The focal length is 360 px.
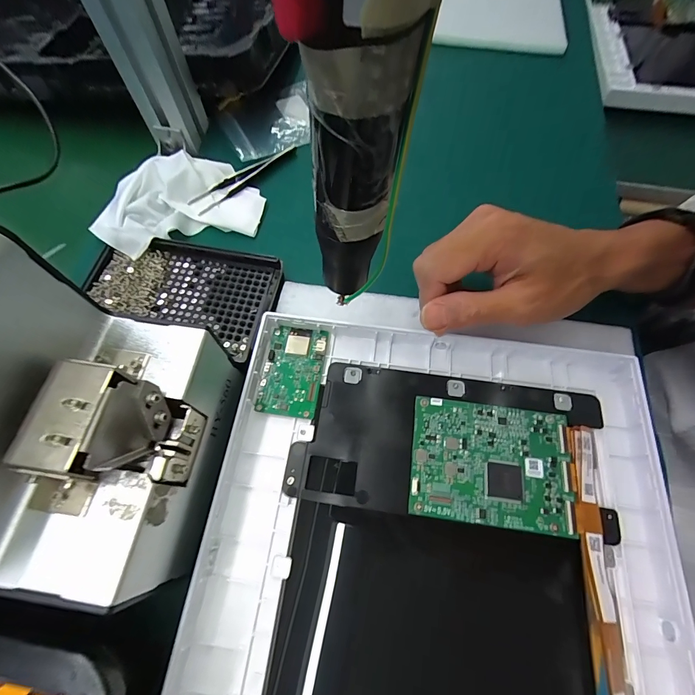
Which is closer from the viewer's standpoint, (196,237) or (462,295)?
(462,295)

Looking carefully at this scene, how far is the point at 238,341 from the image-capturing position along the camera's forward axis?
0.257 m

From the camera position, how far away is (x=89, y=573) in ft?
0.466

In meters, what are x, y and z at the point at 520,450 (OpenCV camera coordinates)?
(0.105, 0.062, 0.218)

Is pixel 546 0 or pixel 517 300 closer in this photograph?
pixel 517 300

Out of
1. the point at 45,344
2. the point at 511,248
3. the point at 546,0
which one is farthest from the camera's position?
the point at 546,0

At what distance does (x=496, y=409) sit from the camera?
227 millimetres

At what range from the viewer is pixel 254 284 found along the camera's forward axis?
27.8cm

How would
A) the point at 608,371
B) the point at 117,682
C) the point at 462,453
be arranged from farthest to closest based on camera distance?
the point at 608,371
the point at 462,453
the point at 117,682

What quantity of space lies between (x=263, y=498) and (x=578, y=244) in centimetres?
24.1

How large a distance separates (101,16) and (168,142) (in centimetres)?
9.2

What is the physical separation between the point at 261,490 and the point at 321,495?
0.122 feet

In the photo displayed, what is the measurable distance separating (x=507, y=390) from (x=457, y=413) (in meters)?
0.041

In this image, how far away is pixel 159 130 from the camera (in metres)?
0.331

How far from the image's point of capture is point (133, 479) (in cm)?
15.6

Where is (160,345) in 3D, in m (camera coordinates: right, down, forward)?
(-0.095, -0.001, 0.182)

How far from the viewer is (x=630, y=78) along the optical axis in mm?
444

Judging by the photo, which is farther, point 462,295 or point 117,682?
point 462,295

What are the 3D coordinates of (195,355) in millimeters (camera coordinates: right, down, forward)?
(-77, 4, 181)

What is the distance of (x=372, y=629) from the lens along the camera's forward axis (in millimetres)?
366

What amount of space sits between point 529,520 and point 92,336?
0.834ft

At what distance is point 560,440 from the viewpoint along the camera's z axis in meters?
0.220

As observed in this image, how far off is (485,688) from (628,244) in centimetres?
40.0
